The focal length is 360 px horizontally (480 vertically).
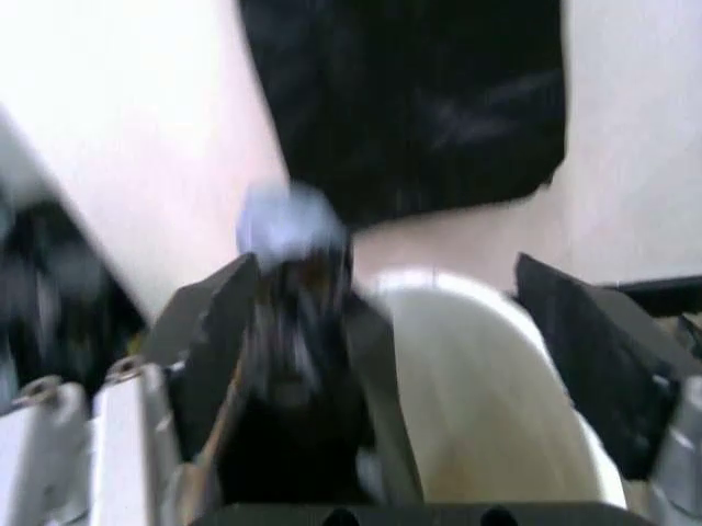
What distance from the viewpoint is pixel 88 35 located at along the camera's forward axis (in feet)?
1.455

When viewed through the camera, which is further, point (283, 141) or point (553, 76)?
point (283, 141)

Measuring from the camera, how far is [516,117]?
1.117 feet

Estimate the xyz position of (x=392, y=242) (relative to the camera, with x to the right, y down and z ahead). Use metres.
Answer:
(0.066, -0.024, 0.523)

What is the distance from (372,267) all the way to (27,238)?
657mm

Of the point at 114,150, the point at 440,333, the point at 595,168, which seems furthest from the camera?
the point at 114,150

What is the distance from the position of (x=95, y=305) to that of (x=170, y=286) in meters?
0.144

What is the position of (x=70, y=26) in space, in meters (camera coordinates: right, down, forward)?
(-0.345, -0.223, 0.442)

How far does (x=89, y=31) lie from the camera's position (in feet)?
1.442

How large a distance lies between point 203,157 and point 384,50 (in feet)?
0.955

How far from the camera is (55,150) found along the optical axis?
0.548 meters

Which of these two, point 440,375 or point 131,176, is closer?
point 440,375

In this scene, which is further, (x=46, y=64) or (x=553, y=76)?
(x=46, y=64)

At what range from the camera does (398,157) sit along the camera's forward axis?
39.1cm

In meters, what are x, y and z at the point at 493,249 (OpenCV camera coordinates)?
(0.203, -0.016, 0.494)

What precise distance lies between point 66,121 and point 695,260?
867 mm

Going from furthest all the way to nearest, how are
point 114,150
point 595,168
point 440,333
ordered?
point 114,150 → point 595,168 → point 440,333

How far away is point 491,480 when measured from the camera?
1.074 feet

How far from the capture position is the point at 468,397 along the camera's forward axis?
319 mm

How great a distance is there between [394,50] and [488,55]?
86 millimetres

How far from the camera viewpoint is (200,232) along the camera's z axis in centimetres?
58.3

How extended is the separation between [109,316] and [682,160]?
2.925ft

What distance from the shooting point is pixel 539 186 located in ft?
1.204
